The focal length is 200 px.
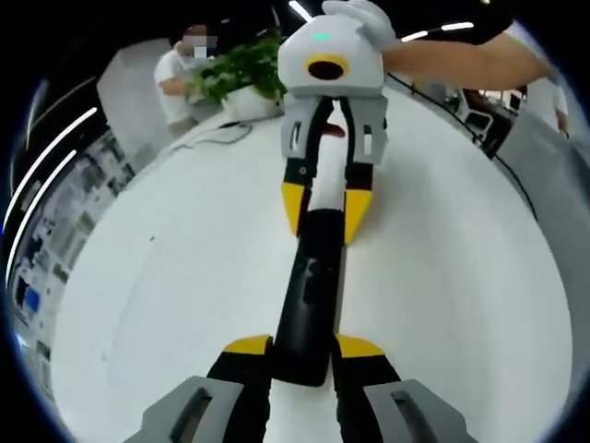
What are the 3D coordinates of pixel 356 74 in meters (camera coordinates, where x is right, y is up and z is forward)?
(0.036, 0.116, 0.099)

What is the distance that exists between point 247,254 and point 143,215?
31.8 centimetres

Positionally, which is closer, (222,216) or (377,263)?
(377,263)

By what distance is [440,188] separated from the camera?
204 millimetres

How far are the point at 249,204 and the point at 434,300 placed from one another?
9.12 inches

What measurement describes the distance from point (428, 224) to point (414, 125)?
13.47 inches

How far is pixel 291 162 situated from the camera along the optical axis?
0.16 metres

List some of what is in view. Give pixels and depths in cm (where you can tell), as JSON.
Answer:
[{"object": "white round table", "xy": [166, 278], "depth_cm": 18.8}, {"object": "seated person", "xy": [175, 74]}, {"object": "green plant", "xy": [235, 65]}, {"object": "long black remote control", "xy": [309, 286], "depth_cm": 13.6}, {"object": "cable", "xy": [217, 139]}]

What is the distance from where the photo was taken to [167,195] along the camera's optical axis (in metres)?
0.33

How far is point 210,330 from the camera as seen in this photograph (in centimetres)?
14.2

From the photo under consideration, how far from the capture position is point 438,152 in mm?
263

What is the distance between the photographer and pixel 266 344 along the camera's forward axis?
9.2 centimetres

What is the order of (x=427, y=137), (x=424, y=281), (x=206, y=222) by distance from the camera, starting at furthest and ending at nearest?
(x=427, y=137), (x=206, y=222), (x=424, y=281)

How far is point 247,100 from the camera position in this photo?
48.7 centimetres

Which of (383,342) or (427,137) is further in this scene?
(427,137)

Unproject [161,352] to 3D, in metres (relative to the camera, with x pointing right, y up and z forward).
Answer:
(-0.142, -0.113, 0.129)

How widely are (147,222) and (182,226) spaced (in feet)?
0.41

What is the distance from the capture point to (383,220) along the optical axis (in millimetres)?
188
